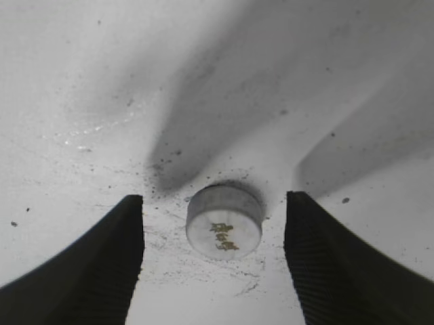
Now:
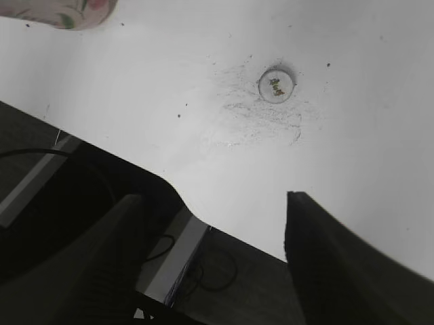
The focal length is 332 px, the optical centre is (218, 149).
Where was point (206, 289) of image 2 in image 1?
hidden
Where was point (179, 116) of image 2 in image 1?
[14, 224]
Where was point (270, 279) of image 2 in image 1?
hidden
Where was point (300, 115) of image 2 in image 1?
[263, 263]
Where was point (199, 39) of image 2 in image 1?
[44, 93]
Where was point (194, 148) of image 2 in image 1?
hidden
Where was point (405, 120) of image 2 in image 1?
out of view
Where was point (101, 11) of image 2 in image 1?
out of view
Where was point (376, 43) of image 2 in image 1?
out of view
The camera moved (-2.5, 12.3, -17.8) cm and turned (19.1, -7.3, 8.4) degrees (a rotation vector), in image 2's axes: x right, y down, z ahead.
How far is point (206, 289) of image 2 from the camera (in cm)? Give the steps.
Match in image 1: hidden, so can't triangulate
Depth ≈ 119.5 cm
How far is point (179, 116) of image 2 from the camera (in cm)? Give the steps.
Match in image 1: (14, 224)
Lens distortion: small
Corrected for the turn = (14, 224) rotated by (-19.1, 7.3, -8.4) degrees = (64, 375)
Parallax in y = 375 − 116 = 259 px
Pixels from centre = 375 − 149 = 226 px
Depth = (focal length × move down − pixels from centre × move ahead) ÷ parallax = (332 × 12.3 − 226 × (-17.8)) ÷ 259 = (4083.6 − (-4022.8)) ÷ 259 = 8106.4 ÷ 259 = 31.3 cm
